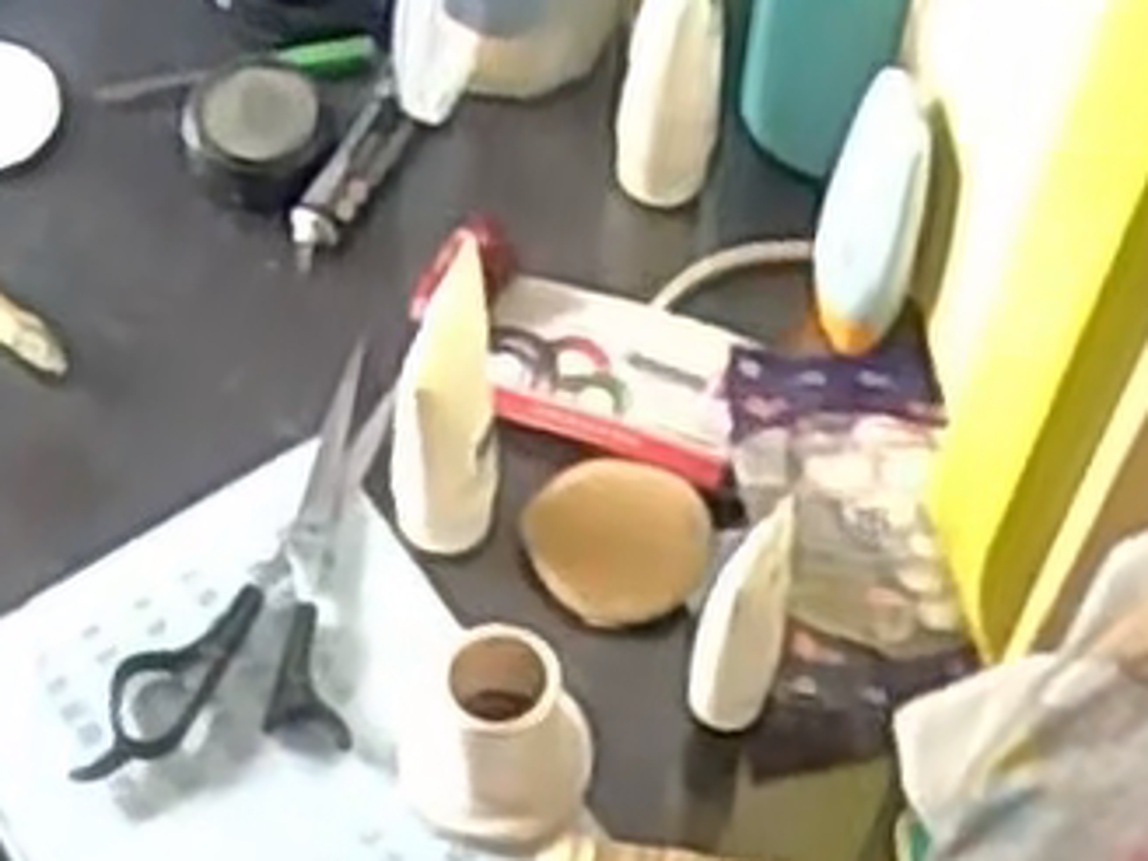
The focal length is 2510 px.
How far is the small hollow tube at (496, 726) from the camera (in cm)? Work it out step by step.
Opposite edges: (501, 622), (501, 857)
Physical size parallel to the image plane ≈ 6.3 cm
Apparent size = 857 − 622 = 235 px
Distance from the camera = focal length × physical size ÷ apparent size = 2510 × 6.3 ÷ 235 = 67.3 cm
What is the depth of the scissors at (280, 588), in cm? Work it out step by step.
Opposite edges: (387, 391), (89, 788)
Physical size parallel to the image plane ≈ 14.4 cm
Apparent size = √((387 − 89)² + (788 − 391)²) = 496 px
Distance from the camera = focal length × physical size ÷ apparent size = 2510 × 14.4 ÷ 496 = 72.9 cm
